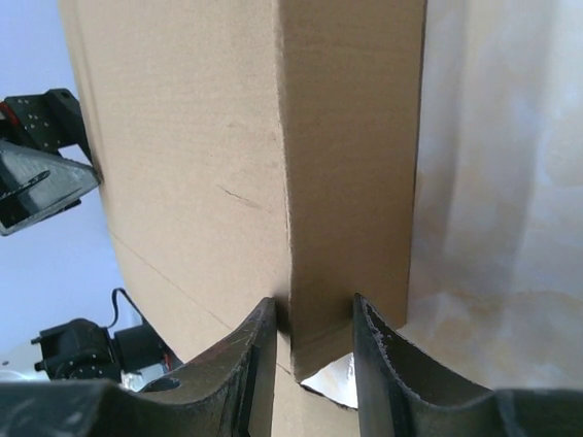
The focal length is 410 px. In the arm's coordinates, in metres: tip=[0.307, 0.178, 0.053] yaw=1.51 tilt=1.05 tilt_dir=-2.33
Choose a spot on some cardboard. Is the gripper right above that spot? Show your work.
Cardboard: at (250, 124)
Spot straight below the gripper: (394, 283)
Offset right in the image ≈ -0.002 m
Offset up in the image ≈ 0.064 m
Image right, in the arm's axes = (cos(yaw), sin(yaw)) = (cos(1.51), sin(1.51)) = (0.061, 0.998)
Image up, in the arm's axes = (-sin(yaw), cos(yaw)) = (-0.998, 0.061)
Move = offset right × image right + offset up × image up = -0.002 × (0.061, 0.998) + 0.064 × (-0.998, 0.061) = (-0.064, 0.002) m
Goal = tip + move = (0.307, 0.178) + (-0.064, 0.002) = (0.243, 0.180) m
Length of the move = √((-0.064)² + 0.002²) = 0.064 m
Lined up (within 0.02 m)? 0.064 ≥ 0.02, so no
